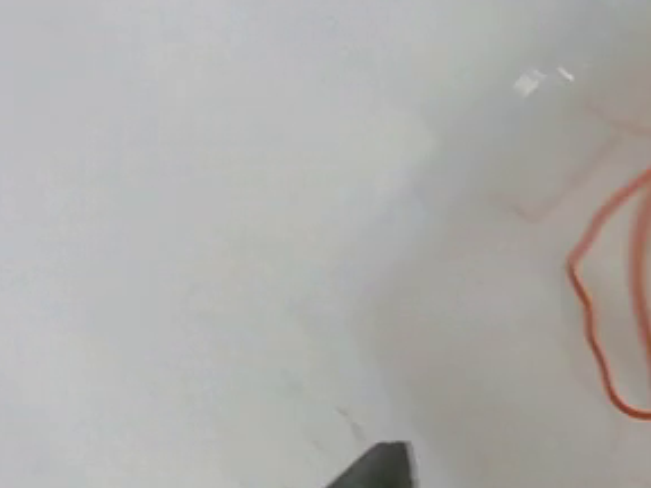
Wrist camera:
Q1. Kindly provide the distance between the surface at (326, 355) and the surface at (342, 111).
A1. roughly 0.068 m

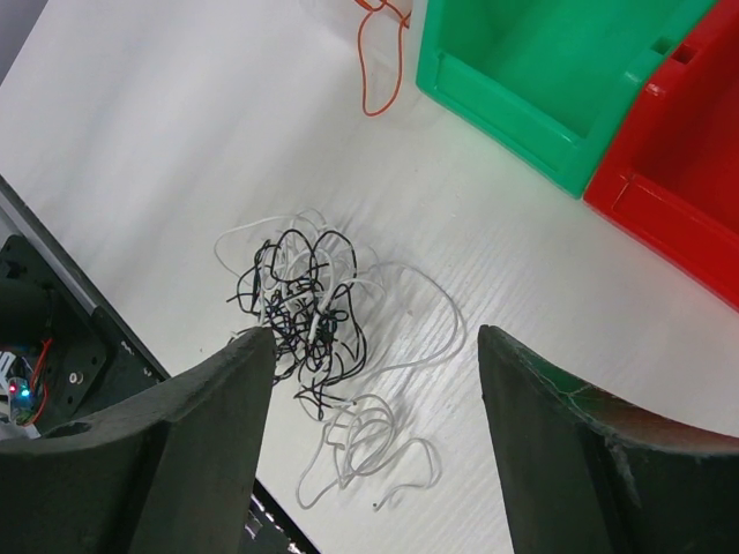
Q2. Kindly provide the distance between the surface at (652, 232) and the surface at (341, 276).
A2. roughly 0.181 m

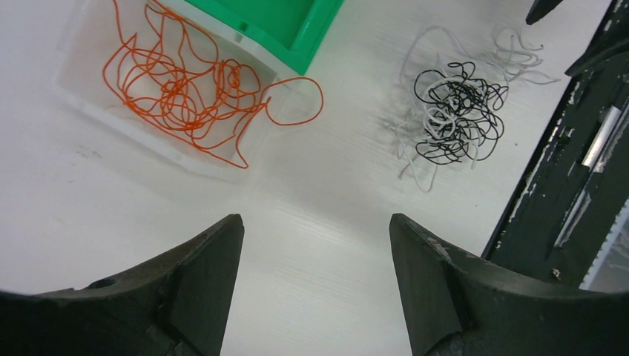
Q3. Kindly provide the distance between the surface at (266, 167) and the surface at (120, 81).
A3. roughly 0.175 m

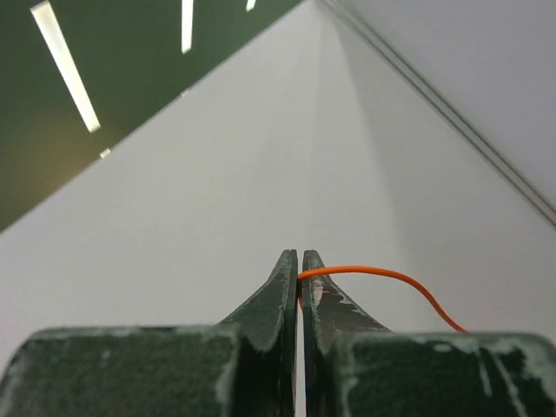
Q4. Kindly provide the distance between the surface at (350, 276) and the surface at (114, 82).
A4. roughly 2.013 m

